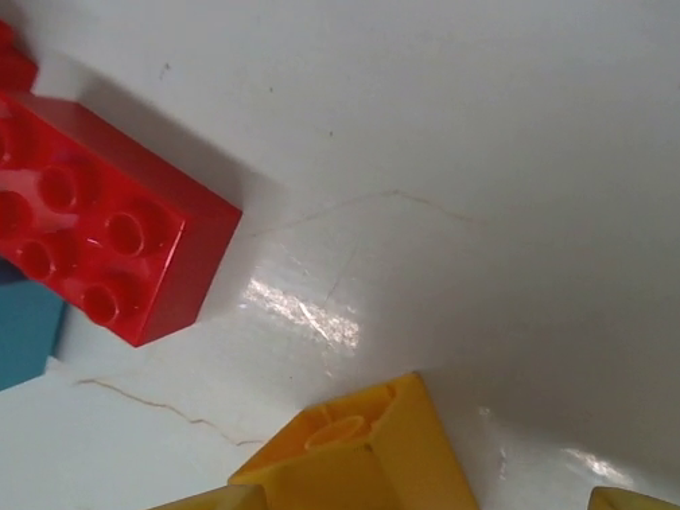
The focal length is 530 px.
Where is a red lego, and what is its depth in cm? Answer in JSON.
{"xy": [97, 218], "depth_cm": 10.3}
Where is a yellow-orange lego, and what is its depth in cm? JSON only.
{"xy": [373, 505], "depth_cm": 8.9}
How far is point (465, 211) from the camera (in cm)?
10.4
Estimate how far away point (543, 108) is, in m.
0.096
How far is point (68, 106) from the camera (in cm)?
11.4
